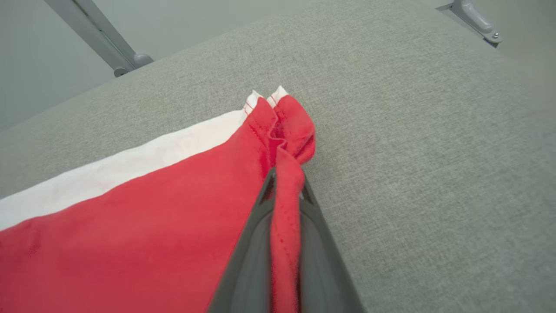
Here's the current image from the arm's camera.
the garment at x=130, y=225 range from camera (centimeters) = 12.9
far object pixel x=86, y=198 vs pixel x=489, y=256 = pixel x=86, y=198
